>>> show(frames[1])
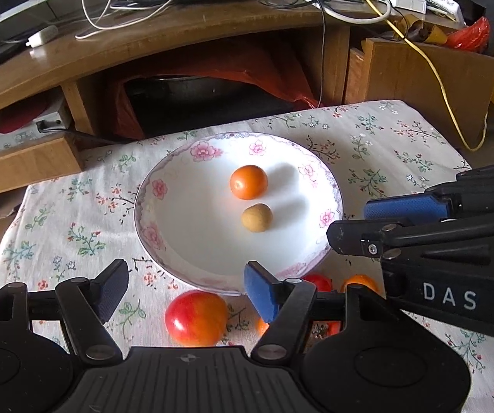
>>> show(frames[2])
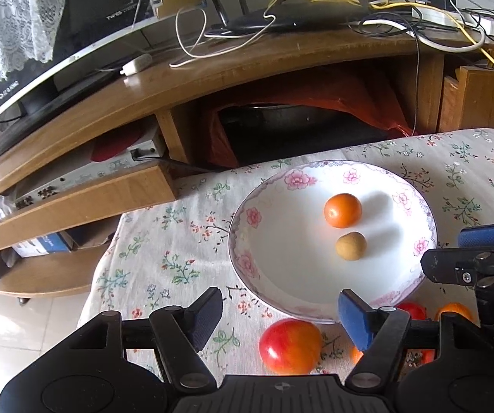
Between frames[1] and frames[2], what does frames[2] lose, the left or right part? right
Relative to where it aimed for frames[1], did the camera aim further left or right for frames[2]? left
